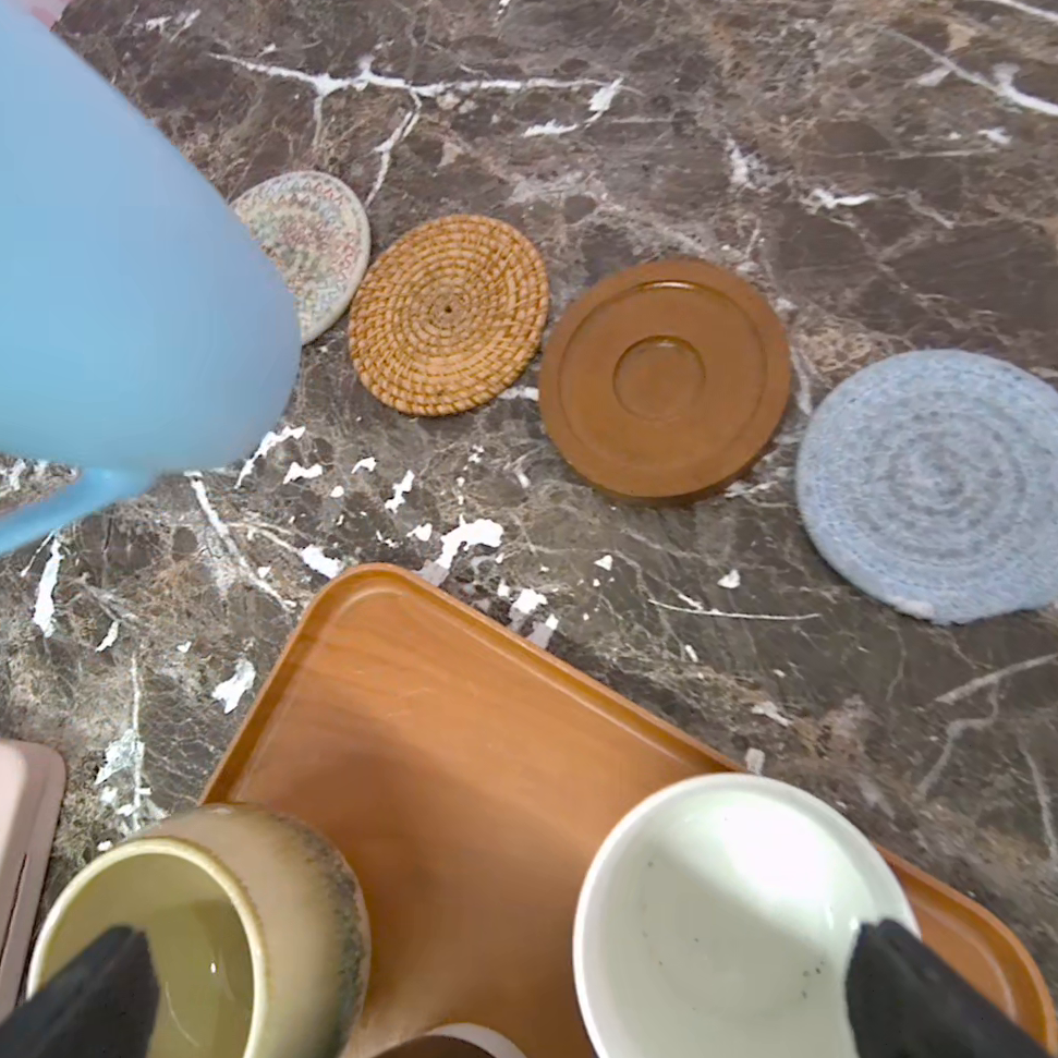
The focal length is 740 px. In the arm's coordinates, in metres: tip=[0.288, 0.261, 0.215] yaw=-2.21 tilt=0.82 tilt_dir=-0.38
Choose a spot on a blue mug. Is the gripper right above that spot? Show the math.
Blue mug: pixel (0, 231)
Going straight down, the gripper lands at: (603, 880)
Gap right in the image ≈ -0.080 m
Gap up in the image ≈ 0.105 m
Image right, in the arm's axes = (cos(yaw), sin(yaw)) = (cos(-2.21), sin(-2.21)) = (-0.597, -0.803)
Image up, in the arm's axes = (-sin(yaw), cos(yaw)) = (0.803, -0.597)
Move = gap right × image right + gap up × image up = -0.080 × (-0.597, -0.803) + 0.105 × (0.803, -0.597) = (0.132, 0.002) m
New position = tip + move = (0.288, 0.261) + (0.132, 0.002) = (0.420, 0.263) m
Length of the move = √(0.132² + 0.002²) = 0.132 m
Lined up (within 0.02 m)? 0.132 ≥ 0.02, so no
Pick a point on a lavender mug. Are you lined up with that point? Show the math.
Lavender mug: pixel (724, 956)
Going straight down, the gripper lands at: (603, 880)
Gap right in the image ≈ 0.031 m
Gap up in the image ≈ -0.029 m
Image right, in the arm's axes = (cos(yaw), sin(yaw)) = (cos(-2.21), sin(-2.21)) = (-0.597, -0.803)
Image up, in the arm's axes = (-sin(yaw), cos(yaw)) = (0.803, -0.597)
Move = gap right × image right + gap up × image up = 0.031 × (-0.597, -0.803) + (-0.029) × (0.803, -0.597) = (-0.042, -0.008) m
New position = tip + move = (0.288, 0.261) + (-0.042, -0.008) = (0.246, 0.253) m
Length of the move = √((-0.042)² + (-0.008)²) = 0.043 m
Lined up (within 0.02 m)? 0.043 ≥ 0.02, so no
